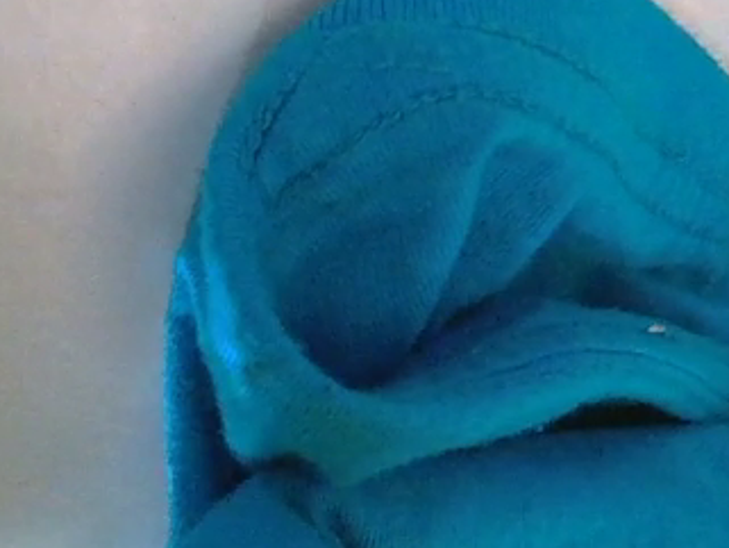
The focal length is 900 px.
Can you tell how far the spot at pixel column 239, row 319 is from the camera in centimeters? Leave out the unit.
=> 8.0
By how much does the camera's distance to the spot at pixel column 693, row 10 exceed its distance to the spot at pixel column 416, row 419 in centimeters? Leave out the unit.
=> 3.0
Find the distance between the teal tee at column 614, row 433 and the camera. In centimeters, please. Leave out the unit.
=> 11.7
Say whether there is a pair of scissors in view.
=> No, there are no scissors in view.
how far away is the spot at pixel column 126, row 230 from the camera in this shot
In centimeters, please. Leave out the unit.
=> 8.1
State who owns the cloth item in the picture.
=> The photo can't show who owns it, so I can't tell.
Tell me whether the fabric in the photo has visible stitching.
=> Yes, stitched seams are visible.
